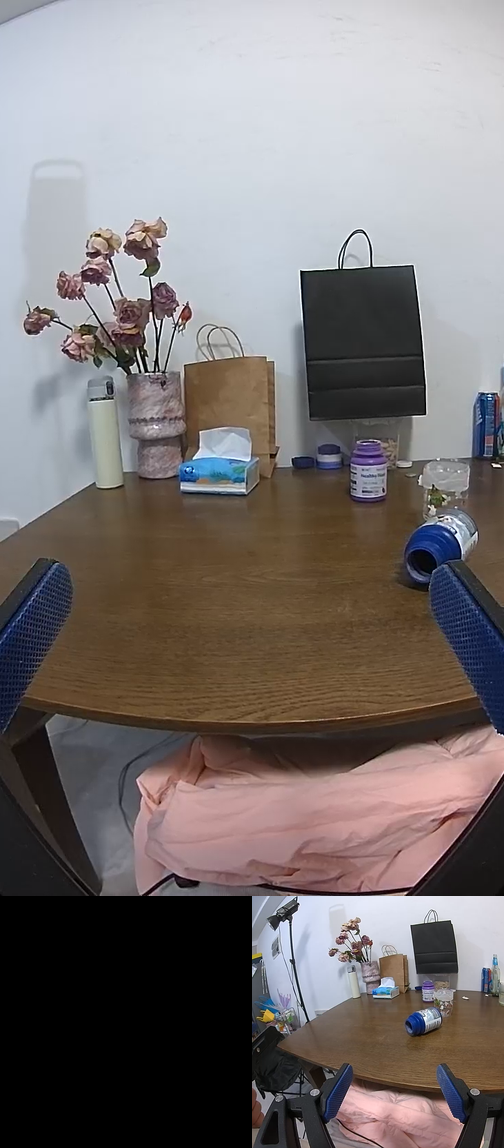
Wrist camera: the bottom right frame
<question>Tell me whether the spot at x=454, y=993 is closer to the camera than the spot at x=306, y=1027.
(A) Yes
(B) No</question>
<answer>(B) No</answer>
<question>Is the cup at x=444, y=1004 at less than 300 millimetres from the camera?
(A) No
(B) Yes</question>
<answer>(A) No</answer>
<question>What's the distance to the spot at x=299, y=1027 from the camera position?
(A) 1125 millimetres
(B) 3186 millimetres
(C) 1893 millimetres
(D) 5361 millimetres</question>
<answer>(C) 1893 millimetres</answer>
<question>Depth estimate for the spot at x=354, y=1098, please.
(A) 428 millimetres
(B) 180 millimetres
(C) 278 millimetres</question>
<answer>(C) 278 millimetres</answer>
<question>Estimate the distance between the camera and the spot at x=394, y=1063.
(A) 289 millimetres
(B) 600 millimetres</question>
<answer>(A) 289 millimetres</answer>
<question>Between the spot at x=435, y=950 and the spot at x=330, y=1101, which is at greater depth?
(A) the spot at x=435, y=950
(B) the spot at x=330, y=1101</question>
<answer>(A) the spot at x=435, y=950</answer>
